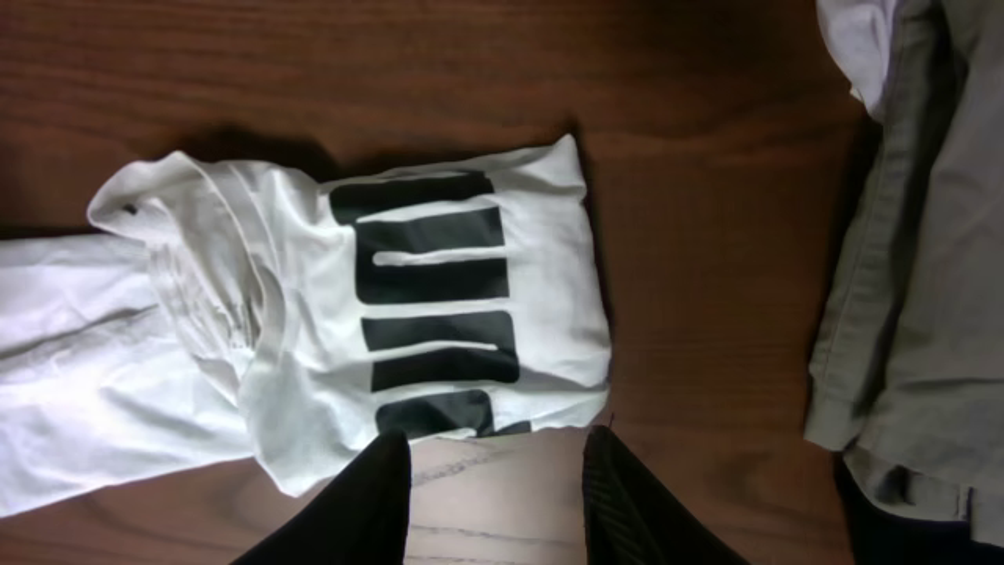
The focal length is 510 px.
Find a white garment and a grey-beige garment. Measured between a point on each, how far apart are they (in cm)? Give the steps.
White garment: pixel (342, 319), depth ~ 28.0 cm
Grey-beige garment: pixel (907, 353), depth ~ 26.3 cm
Gap in the image plane ~ 30.0 cm
Depth gap = 28.0 - 26.3 = 1.7 cm
Straight-line distance = sqrt(gap in the image plane**2 + depth gap**2) = sqrt(30.0**2 + 1.7**2) = 30.0 cm
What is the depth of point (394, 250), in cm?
27.5
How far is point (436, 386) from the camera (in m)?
0.284
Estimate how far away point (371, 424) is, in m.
0.282
